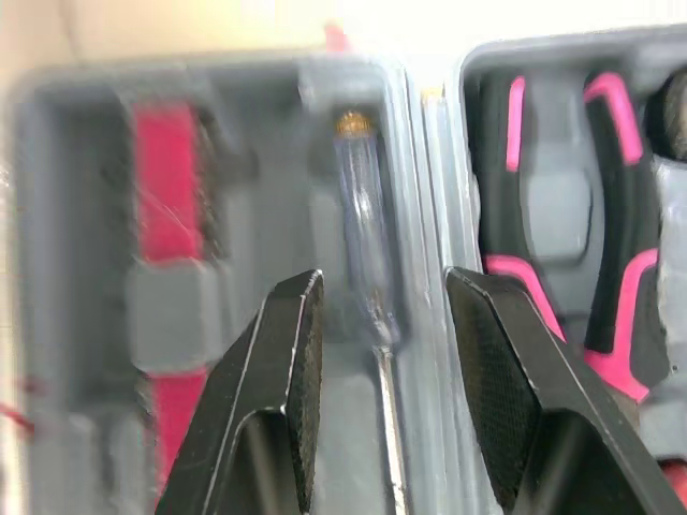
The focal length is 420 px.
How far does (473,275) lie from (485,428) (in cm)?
2.9

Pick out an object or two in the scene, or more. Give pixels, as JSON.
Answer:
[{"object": "clear-handled screwdriver", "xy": [365, 216]}]

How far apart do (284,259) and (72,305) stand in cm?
6.2

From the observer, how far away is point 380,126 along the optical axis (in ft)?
0.394

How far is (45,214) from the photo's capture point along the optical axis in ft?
0.382

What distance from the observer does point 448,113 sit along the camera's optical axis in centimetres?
12.0

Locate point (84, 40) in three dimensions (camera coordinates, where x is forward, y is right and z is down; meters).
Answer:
(0.133, -0.084, -0.070)

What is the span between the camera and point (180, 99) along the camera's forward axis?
11.7 cm

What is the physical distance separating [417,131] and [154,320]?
0.090 metres

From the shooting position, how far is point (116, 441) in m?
0.119

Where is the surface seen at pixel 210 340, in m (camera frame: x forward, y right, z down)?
(0.114, -0.037, 0.022)

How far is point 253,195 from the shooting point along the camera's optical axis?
0.418ft

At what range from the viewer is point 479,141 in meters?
0.123

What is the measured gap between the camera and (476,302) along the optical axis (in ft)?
0.249

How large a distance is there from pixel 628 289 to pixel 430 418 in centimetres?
6.8
